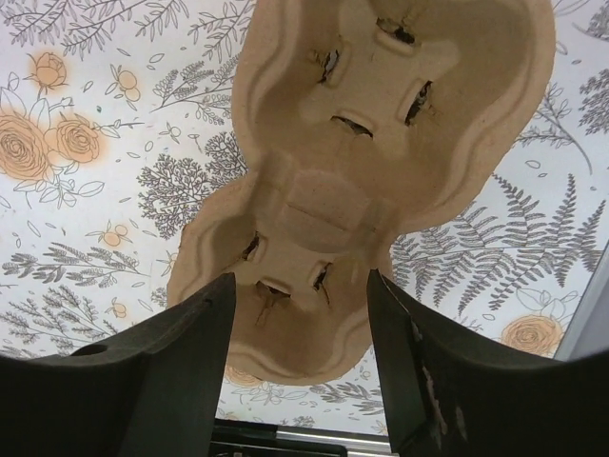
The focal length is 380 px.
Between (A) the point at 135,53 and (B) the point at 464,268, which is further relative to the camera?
(B) the point at 464,268

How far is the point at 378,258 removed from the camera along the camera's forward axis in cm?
17.2

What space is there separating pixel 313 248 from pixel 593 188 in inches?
6.79

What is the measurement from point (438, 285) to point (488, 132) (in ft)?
0.448

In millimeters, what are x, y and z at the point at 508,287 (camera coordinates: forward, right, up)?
(248, 136, -36)

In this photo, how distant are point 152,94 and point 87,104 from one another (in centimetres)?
4.1

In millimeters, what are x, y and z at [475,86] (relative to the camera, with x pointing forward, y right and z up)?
(144, 66, 57)

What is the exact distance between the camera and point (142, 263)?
0.860 feet

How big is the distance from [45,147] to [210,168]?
104mm

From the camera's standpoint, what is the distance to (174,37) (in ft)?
0.643

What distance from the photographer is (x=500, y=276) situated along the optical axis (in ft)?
0.805

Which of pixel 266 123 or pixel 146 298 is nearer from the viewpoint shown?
pixel 266 123

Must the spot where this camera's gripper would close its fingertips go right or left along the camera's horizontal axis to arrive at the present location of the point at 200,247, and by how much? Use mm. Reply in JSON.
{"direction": "left", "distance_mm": 47}

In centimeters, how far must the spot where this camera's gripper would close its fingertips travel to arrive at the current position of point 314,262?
7.2

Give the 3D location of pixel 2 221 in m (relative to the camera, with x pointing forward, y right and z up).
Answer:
(0.255, -0.209, 0.008)

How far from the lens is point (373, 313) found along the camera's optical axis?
13.7cm

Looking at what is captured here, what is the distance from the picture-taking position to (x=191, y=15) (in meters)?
0.190

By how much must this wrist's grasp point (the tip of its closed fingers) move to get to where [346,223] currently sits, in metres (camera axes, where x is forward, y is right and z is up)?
(0.011, 0.019, 0.023)

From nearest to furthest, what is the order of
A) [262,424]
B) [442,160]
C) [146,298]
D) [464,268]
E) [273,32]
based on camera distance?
[273,32], [442,160], [464,268], [146,298], [262,424]

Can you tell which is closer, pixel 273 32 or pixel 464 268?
pixel 273 32

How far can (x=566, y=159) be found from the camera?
0.682 feet

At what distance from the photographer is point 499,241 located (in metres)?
0.234

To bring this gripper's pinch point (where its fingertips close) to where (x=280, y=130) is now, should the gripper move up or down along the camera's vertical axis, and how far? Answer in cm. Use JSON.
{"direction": "up", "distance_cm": 6.2}

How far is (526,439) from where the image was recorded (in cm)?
4.9

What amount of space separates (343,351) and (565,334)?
0.589ft

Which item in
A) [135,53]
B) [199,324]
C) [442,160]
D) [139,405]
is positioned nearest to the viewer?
[139,405]
